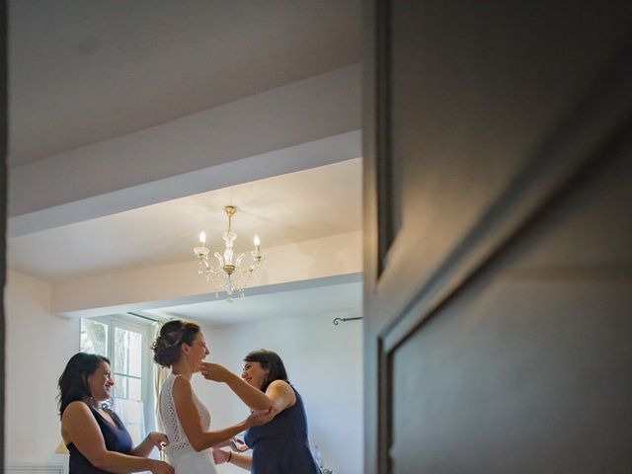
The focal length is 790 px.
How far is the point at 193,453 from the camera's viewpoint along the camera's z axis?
2.75 m

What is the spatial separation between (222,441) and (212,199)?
6.06 feet

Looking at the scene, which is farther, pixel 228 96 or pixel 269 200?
pixel 269 200

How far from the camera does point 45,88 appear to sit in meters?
2.80

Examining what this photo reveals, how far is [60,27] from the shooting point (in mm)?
2393

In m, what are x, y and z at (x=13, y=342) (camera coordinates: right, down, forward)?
(-2.16, 0.75, 5.66)

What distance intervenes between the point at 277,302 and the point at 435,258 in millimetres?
6304

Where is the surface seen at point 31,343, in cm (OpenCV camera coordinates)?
(-208, 78, 580)

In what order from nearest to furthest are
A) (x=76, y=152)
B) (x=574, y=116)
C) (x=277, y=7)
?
1. (x=574, y=116)
2. (x=277, y=7)
3. (x=76, y=152)

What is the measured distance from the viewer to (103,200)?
335 cm

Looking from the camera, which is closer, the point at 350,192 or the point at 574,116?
the point at 574,116

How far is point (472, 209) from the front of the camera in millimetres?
387

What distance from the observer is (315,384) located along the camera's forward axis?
24.2ft

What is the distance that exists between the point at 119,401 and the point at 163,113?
14.1 feet

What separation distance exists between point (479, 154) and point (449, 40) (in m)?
0.11

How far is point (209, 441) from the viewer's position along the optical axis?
2.71 meters

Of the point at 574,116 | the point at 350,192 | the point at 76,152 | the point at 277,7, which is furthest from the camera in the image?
the point at 350,192

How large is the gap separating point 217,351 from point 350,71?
551 cm

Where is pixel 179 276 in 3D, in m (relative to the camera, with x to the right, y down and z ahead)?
(-0.96, 0.28, 5.57)

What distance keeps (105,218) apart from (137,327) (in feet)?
9.18

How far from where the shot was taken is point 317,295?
647 cm

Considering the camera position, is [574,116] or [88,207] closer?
[574,116]

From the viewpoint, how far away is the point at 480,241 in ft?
1.23
